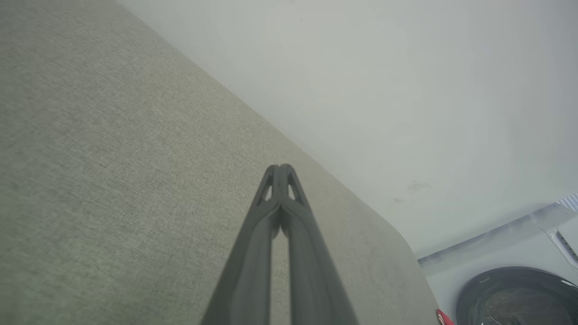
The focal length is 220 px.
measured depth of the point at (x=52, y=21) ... 218 millimetres.
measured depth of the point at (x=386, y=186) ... 825 millimetres.
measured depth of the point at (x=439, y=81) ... 603 millimetres.
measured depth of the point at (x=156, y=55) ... 314 millimetres.
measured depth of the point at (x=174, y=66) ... 326 millimetres.
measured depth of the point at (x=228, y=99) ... 377 millimetres.
